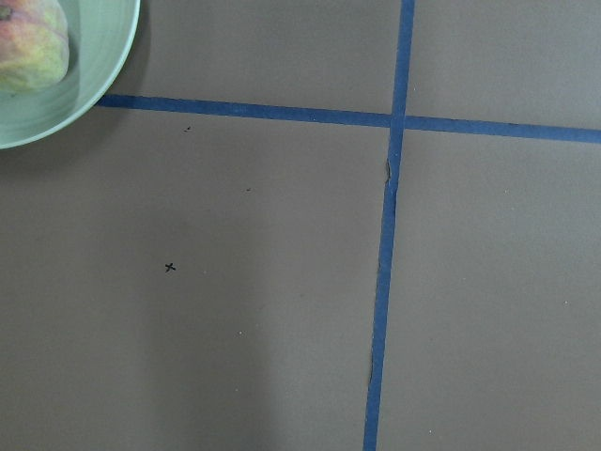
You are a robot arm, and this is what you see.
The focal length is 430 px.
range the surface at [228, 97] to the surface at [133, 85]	7.2 cm.
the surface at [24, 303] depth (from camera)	33.8 cm.
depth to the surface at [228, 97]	33.0 cm.
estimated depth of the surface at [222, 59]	32.9 cm.
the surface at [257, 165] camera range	33.3 cm.
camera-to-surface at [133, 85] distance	33.0 cm.
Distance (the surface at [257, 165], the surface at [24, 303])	21.1 cm.
